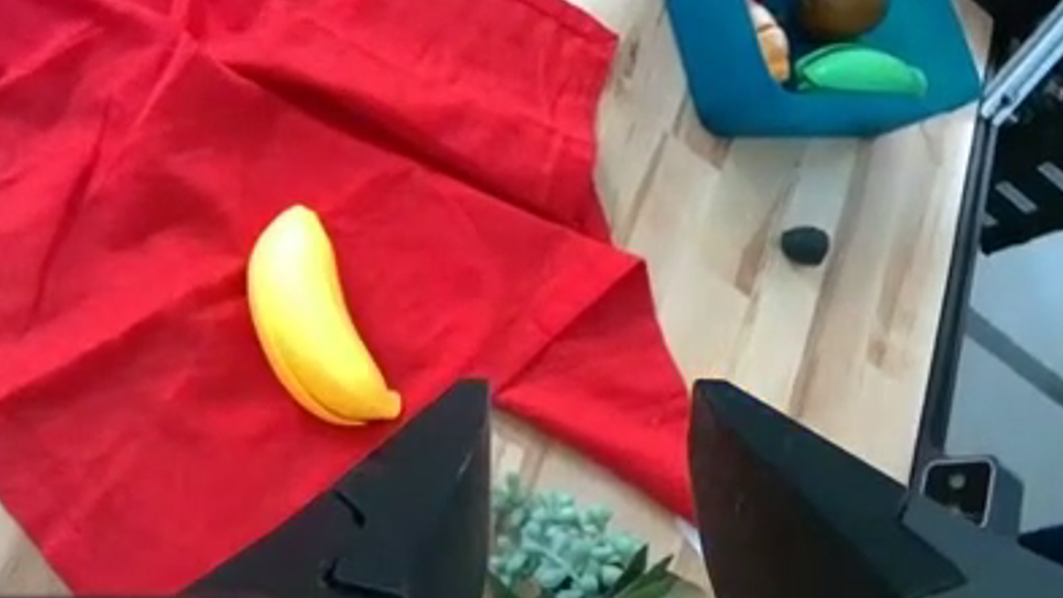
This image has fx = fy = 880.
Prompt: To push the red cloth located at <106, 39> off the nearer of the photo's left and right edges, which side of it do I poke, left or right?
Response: right

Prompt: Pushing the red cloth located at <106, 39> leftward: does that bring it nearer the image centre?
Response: no

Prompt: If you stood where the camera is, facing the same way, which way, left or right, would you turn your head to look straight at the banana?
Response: left

